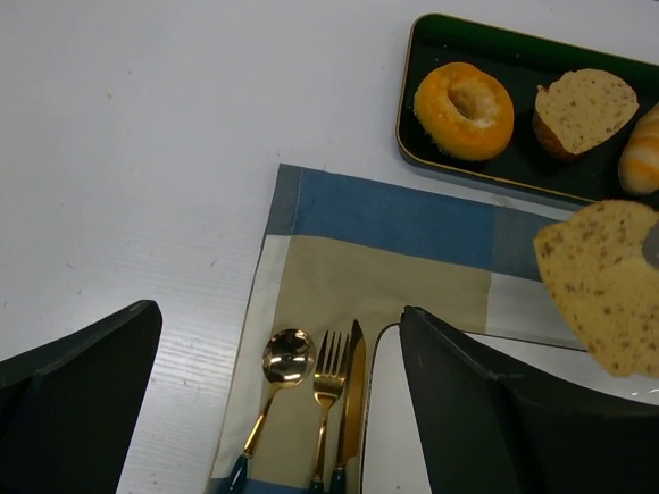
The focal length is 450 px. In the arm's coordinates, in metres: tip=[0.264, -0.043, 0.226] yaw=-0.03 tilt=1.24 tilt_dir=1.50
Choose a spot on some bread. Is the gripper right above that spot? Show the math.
Bread: pixel (602, 283)
Where the gripper would land: (257, 378)
Offset right in the image ≈ 0.202 m
Offset up in the image ≈ 0.046 m
Image right, in the arm's axes = (cos(yaw), sin(yaw)) = (cos(-0.03), sin(-0.03)) = (1.000, -0.030)
Image up, in the arm's axes = (-sin(yaw), cos(yaw)) = (0.030, 1.000)
Move = offset right × image right + offset up × image up = 0.202 × (1.000, -0.030) + 0.046 × (0.030, 1.000) = (0.203, 0.040) m
Target = tip + move = (0.264, -0.043) + (0.203, 0.040) = (0.467, -0.003) m
Distance to move = √(0.203² + 0.040²) = 0.207 m
Lined up (within 0.02 m)? 0.207 ≥ 0.02, so no
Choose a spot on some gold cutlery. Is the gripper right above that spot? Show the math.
Gold cutlery: pixel (330, 379)
Where the gripper would land: (257, 378)
Offset right in the image ≈ 0.057 m
Offset up in the image ≈ 0.000 m
Image right, in the arm's axes = (cos(yaw), sin(yaw)) = (cos(-0.03), sin(-0.03)) = (1.000, -0.030)
Image up, in the arm's axes = (-sin(yaw), cos(yaw)) = (0.030, 1.000)
Move = offset right × image right + offset up × image up = 0.057 × (1.000, -0.030) + 0.000 × (0.030, 1.000) = (0.057, -0.002) m
Target = tip + move = (0.264, -0.043) + (0.057, -0.002) = (0.321, -0.045) m
Distance to move = √(0.057² + (-0.002)²) = 0.057 m
Lined up (within 0.02 m)? 0.057 ≥ 0.02, so no
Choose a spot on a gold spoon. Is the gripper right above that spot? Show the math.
Gold spoon: pixel (289, 353)
Where the gripper would land: (257, 378)
Offset right in the image ≈ 0.023 m
Offset up in the image ≈ 0.018 m
Image right, in the arm's axes = (cos(yaw), sin(yaw)) = (cos(-0.03), sin(-0.03)) = (1.000, -0.030)
Image up, in the arm's axes = (-sin(yaw), cos(yaw)) = (0.030, 1.000)
Move = offset right × image right + offset up × image up = 0.023 × (1.000, -0.030) + 0.018 × (0.030, 1.000) = (0.024, 0.017) m
Target = tip + move = (0.264, -0.043) + (0.024, 0.017) = (0.288, -0.026) m
Distance to move = √(0.024² + 0.017²) = 0.029 m
Lined up (within 0.02 m)? 0.029 ≥ 0.02, so no
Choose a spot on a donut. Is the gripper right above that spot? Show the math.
Donut: pixel (463, 107)
Where the gripper would land: (257, 378)
Offset right in the image ≈ 0.183 m
Offset up in the image ≈ 0.248 m
Image right, in the arm's axes = (cos(yaw), sin(yaw)) = (cos(-0.03), sin(-0.03)) = (1.000, -0.030)
Image up, in the arm's axes = (-sin(yaw), cos(yaw)) = (0.030, 1.000)
Move = offset right × image right + offset up × image up = 0.183 × (1.000, -0.030) + 0.248 × (0.030, 1.000) = (0.190, 0.243) m
Target = tip + move = (0.264, -0.043) + (0.190, 0.243) = (0.454, 0.200) m
Distance to move = √(0.190² + 0.243²) = 0.308 m
Lined up (within 0.02 m)? 0.308 ≥ 0.02, so no
